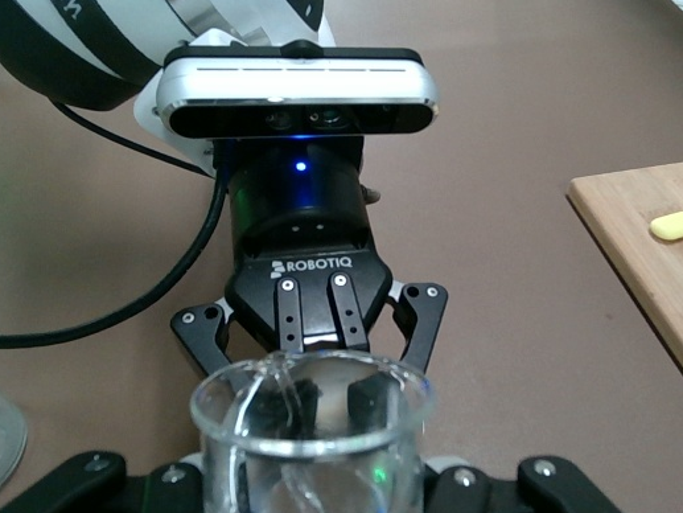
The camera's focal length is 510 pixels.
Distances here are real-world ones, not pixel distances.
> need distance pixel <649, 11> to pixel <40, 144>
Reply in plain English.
Pixel <649, 11> and pixel <40, 144> sit about 77.6 centimeters from each other.
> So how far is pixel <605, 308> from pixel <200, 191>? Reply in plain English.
The Euclidean distance from pixel <605, 308> to pixel <200, 191> measures 34.9 centimeters.
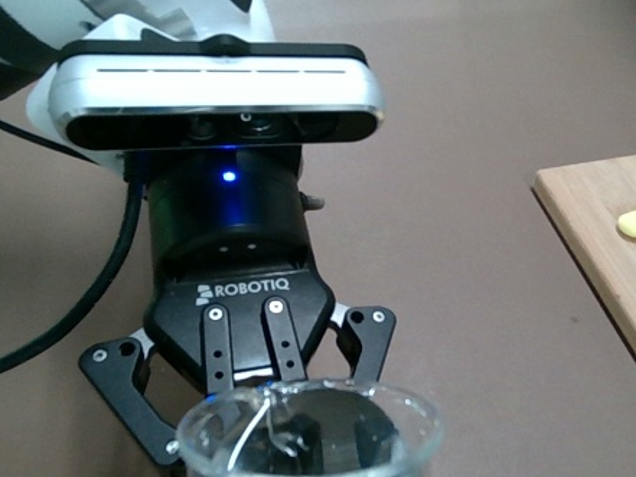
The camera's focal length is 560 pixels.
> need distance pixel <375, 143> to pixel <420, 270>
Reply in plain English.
Pixel <375, 143> and pixel <420, 270> sit about 14.2 centimeters from each other.
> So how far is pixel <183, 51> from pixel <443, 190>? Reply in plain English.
The Euclidean distance from pixel <183, 51> to pixel <443, 190> measures 29.3 centimeters.
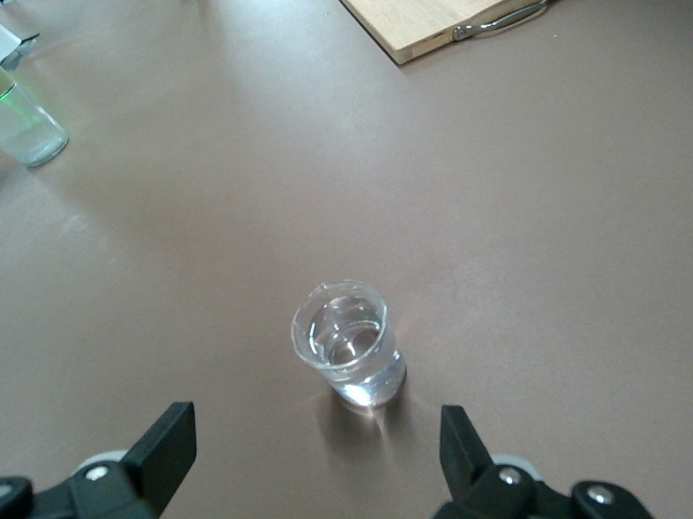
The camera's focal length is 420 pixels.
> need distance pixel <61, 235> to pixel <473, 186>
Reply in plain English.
Pixel <61, 235> and pixel <473, 186> sit about 40.6 centimeters from each other.
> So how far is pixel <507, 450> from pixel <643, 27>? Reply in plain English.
The Euclidean distance from pixel <507, 450> to pixel <643, 27> measures 37.0 centimeters.
